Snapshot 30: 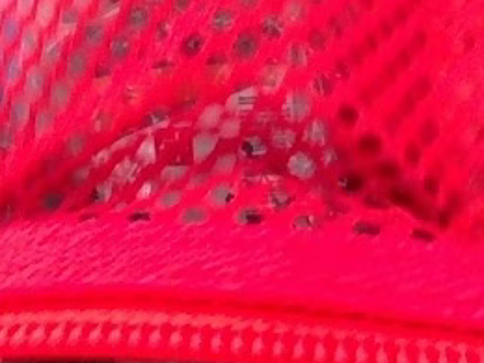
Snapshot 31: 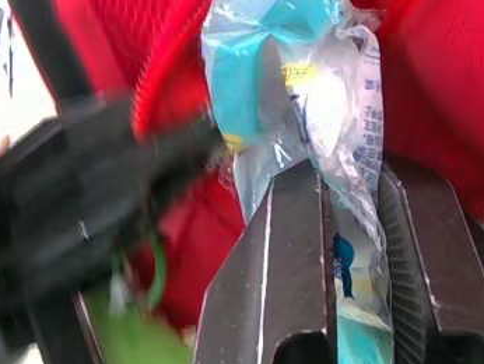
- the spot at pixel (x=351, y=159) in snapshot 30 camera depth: 8 cm
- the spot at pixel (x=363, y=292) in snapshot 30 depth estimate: 6 cm
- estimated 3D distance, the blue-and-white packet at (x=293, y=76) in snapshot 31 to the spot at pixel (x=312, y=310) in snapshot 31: 4 cm
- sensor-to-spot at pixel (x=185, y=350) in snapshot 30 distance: 6 cm
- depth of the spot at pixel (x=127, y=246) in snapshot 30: 7 cm
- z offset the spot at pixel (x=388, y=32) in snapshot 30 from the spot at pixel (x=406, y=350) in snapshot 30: 2 cm
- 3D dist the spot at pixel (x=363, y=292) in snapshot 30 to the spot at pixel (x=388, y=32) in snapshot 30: 3 cm
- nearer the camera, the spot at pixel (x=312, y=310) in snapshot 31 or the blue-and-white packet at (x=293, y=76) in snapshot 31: the spot at pixel (x=312, y=310) in snapshot 31
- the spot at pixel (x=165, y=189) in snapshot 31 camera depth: 12 cm
